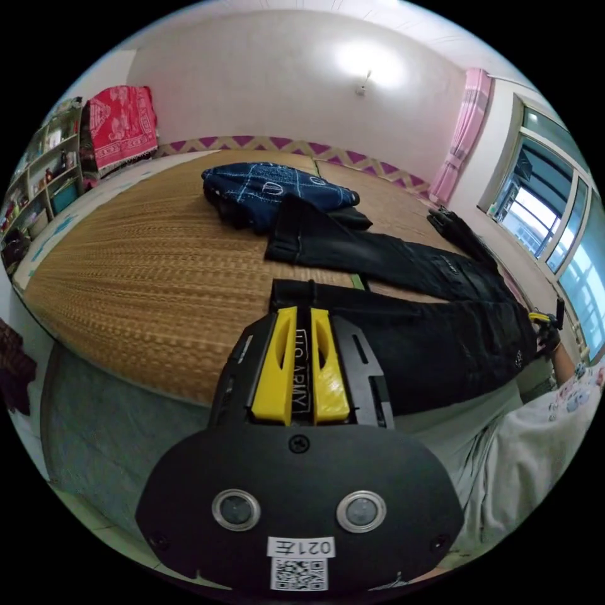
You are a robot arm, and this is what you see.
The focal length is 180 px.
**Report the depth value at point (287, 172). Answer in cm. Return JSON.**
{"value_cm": 37.8}

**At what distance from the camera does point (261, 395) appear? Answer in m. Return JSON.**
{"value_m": 0.066}

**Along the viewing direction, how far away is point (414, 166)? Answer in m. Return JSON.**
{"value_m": 1.437}

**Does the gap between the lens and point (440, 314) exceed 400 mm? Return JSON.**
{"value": false}

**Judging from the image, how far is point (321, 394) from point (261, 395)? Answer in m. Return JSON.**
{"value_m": 0.024}

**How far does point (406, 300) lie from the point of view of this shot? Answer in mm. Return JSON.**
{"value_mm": 261}

